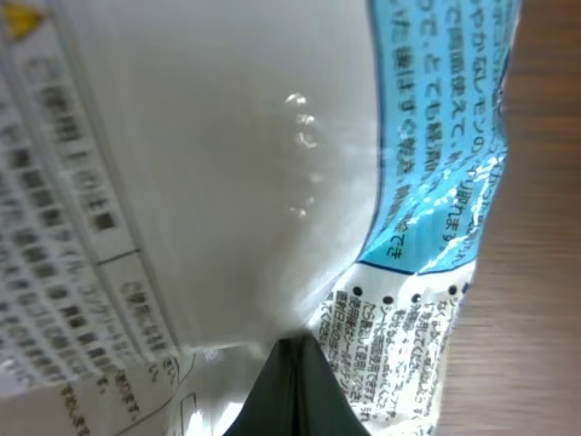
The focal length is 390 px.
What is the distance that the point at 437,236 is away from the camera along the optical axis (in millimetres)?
94

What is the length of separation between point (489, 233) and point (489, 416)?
0.224ft

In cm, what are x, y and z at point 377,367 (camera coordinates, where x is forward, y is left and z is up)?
(10.5, -2.3, -4.0)

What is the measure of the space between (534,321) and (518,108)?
64 mm

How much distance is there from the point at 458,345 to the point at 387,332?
3.0 centimetres

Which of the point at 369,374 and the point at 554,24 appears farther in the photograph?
the point at 369,374

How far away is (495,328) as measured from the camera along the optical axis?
114 mm

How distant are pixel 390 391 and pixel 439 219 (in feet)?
0.166

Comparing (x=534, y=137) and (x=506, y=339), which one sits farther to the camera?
(x=506, y=339)

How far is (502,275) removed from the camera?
10.7 cm

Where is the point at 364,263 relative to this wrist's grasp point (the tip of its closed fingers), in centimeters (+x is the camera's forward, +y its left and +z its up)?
(0.2, -1.7, 2.3)

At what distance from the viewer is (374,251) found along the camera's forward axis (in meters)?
0.096

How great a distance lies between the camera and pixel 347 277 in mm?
100

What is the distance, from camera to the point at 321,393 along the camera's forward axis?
6.6 centimetres

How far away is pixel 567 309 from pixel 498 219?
0.131 ft

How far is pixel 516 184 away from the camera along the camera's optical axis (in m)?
0.097

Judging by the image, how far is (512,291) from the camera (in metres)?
0.109

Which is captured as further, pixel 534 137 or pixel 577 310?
pixel 577 310

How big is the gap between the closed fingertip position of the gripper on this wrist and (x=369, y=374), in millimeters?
24

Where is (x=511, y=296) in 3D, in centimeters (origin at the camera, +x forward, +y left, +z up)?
(11.0, -6.3, -2.2)

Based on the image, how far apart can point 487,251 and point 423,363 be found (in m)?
0.035

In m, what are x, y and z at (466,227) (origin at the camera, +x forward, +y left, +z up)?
(0.094, -0.043, -0.002)

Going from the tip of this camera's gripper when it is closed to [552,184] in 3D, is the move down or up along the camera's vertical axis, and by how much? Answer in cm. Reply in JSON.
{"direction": "up", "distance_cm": 4.2}

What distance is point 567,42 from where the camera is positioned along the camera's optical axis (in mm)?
85
